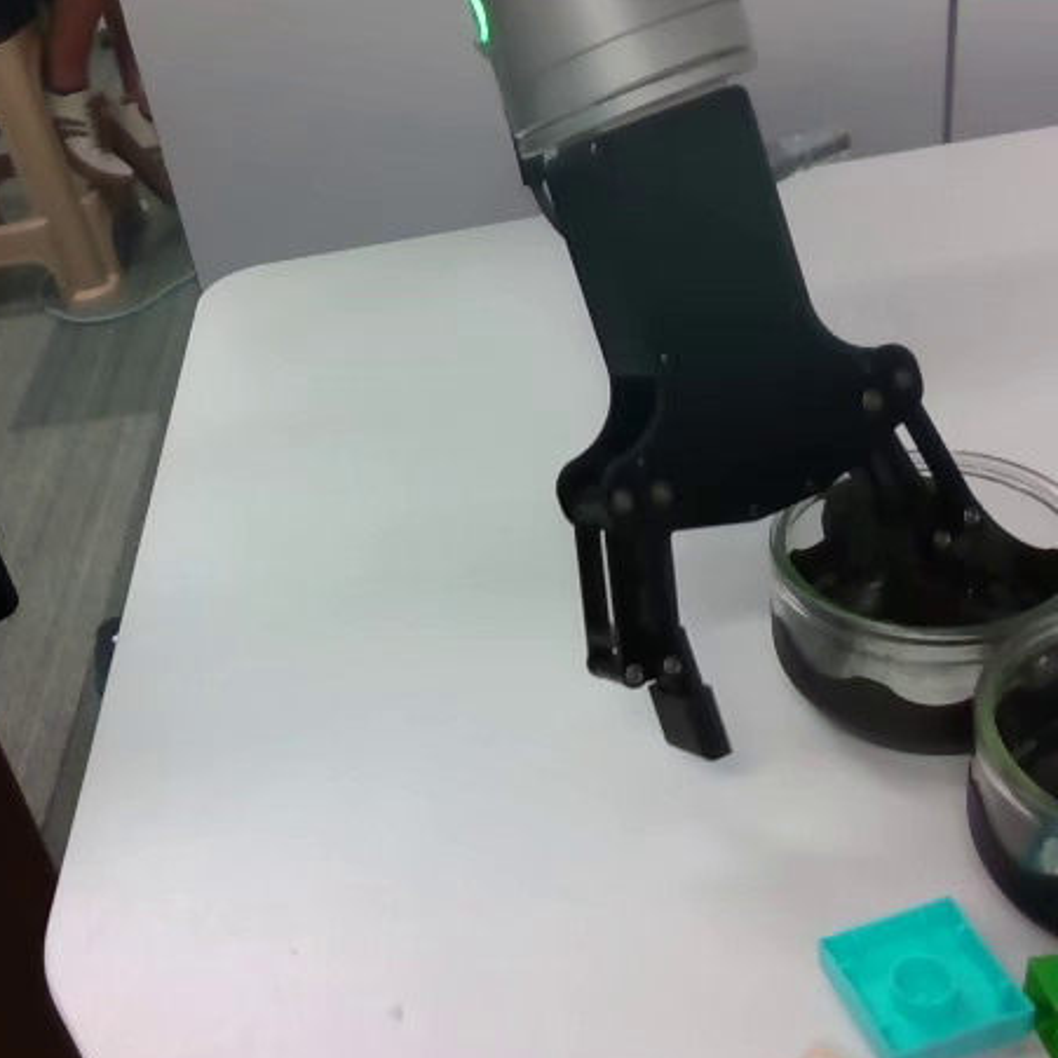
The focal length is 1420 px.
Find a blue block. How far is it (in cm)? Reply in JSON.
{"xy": [913, 974], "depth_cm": 30.4}
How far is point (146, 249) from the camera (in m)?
2.392
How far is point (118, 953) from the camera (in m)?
0.365
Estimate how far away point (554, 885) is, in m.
0.354
